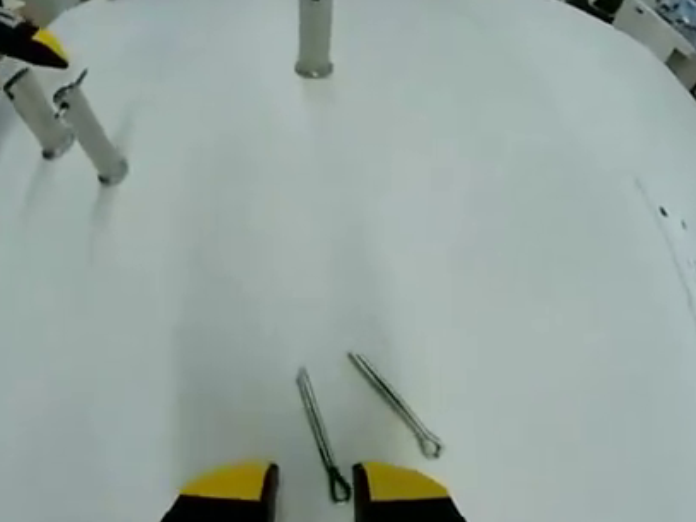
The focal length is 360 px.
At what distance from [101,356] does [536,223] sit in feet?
0.72

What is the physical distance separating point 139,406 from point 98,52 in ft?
1.04

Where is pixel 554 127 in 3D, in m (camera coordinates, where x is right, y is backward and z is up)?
(0.155, -0.225, 0.102)

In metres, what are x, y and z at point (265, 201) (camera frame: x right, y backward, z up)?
(-0.037, -0.164, 0.028)

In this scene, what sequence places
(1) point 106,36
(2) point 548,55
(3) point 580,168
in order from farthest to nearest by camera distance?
(2) point 548,55
(1) point 106,36
(3) point 580,168

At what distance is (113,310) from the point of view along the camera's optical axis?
131 mm

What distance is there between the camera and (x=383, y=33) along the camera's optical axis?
0.840 feet

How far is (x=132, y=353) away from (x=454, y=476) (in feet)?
0.45

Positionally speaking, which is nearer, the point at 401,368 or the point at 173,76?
the point at 401,368

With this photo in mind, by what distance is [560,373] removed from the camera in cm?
14.0

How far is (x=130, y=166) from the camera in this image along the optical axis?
168 millimetres

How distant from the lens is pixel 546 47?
0.31m

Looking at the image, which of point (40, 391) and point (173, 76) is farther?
point (173, 76)

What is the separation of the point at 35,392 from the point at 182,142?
0.490 feet

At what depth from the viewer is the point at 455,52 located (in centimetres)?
25.5

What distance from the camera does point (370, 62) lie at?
0.23 metres

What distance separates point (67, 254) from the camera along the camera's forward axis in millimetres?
141

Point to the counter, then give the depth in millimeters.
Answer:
[508,195], 183 millimeters
